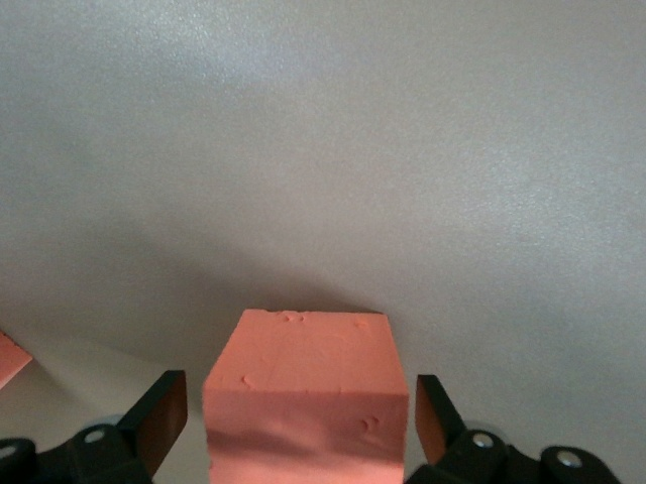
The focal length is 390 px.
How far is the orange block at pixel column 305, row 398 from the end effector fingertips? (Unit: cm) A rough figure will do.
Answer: 5
